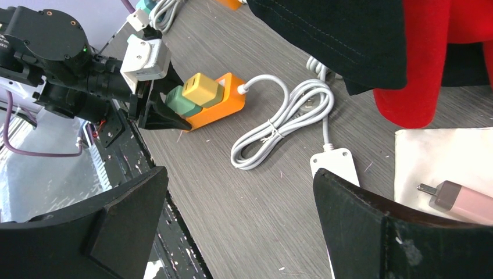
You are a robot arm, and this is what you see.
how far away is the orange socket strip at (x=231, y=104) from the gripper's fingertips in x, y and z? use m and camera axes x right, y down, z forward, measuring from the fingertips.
[-0.014, -0.075, 0.226]
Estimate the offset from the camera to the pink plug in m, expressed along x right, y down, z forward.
[0.199, 0.054, 0.232]
